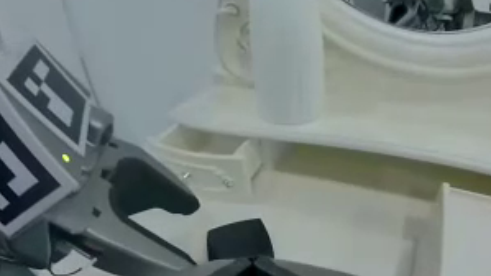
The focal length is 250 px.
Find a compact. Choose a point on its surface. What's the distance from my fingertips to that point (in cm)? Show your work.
Where the fingertips would meet: pixel (236, 252), depth: about 10.7 cm
Compact: pixel (238, 239), depth: about 24.9 cm
Ahead = object depth - fingertip depth = 24.9 - 10.7 = 14.2 cm
Right of the fingertips: about -0.7 cm
Down from the fingertips: about 5.5 cm
Distance = sqrt(ahead^2 + right^2 + down^2) = sqrt(14.2^2 + (-0.7)^2 + 5.5^2) = 15.2 cm
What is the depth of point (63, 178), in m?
0.10
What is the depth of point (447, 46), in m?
0.24
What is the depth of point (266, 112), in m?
0.32
